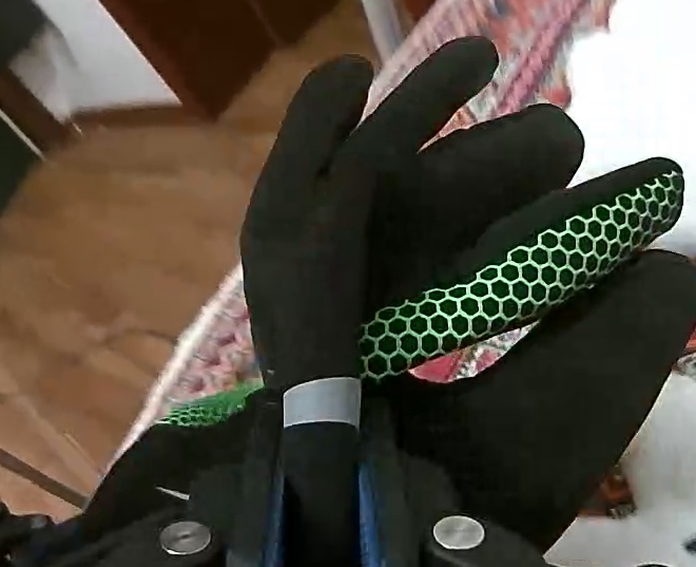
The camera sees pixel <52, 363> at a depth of 1.597 meters.
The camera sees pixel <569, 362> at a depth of 0.120 meters.
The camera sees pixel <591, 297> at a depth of 0.126 meters.
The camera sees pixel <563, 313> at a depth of 0.126 meters.
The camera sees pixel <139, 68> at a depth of 1.742 meters.
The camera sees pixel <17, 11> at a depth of 1.770 meters.
